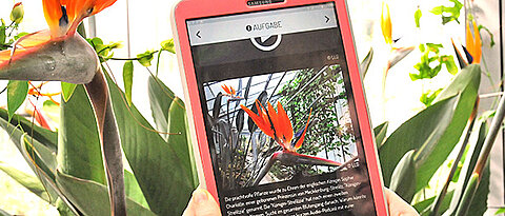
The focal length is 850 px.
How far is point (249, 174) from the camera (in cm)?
96.7
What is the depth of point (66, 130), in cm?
112.9
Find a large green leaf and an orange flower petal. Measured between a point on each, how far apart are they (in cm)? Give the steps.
Large green leaf: at (433, 129), depth ≈ 133.6 cm
Orange flower petal: at (477, 44), depth ≈ 145.4 cm
Difference across the image ≈ 17.2 cm
Depth difference = 145.4 − 133.6 = 11.8 cm
Distance = √(difference across the image² + depth difference²) = √(17.2² + 11.8²) = 20.9 cm
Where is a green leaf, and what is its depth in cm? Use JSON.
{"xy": [456, 123], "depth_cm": 133.7}
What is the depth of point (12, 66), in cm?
91.6
